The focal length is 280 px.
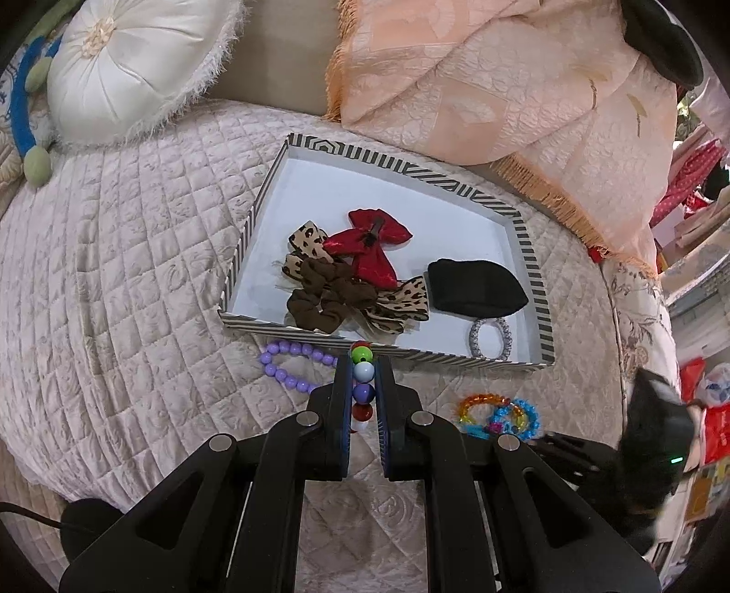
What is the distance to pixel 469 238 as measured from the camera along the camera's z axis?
1.108ft

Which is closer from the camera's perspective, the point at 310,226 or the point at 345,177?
the point at 310,226

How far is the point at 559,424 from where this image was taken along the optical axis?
264mm

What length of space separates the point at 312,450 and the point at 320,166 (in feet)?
1.05

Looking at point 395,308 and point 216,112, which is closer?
point 395,308

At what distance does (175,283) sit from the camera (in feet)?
0.69

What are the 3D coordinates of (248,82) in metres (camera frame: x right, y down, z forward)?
(-0.193, -0.373, 0.349)

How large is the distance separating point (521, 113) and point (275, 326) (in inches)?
16.90

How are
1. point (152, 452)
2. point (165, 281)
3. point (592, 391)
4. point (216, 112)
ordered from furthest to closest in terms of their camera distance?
point (216, 112)
point (592, 391)
point (165, 281)
point (152, 452)

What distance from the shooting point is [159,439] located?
0.500 ft

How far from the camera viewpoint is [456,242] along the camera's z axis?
325 millimetres

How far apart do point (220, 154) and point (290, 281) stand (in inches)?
8.20

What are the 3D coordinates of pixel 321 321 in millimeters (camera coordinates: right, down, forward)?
(-28, 16, 197)

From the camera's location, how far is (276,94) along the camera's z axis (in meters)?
0.37

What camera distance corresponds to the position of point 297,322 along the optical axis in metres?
0.20

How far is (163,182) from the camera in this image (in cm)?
24.8

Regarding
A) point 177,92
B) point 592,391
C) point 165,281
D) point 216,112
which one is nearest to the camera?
point 165,281

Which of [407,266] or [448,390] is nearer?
[448,390]

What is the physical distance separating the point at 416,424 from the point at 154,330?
22.0 cm

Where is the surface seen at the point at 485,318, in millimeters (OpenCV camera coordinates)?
(134, 21, 283)

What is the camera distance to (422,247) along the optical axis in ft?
1.00

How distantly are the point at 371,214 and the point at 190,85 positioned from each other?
0.30 metres

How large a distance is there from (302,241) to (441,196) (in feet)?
0.68
